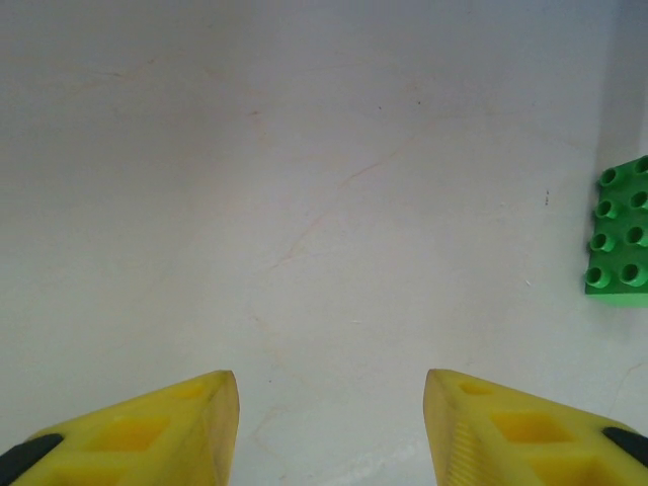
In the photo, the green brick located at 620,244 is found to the right of the gripper.
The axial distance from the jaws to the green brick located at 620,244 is 8.3 centimeters.
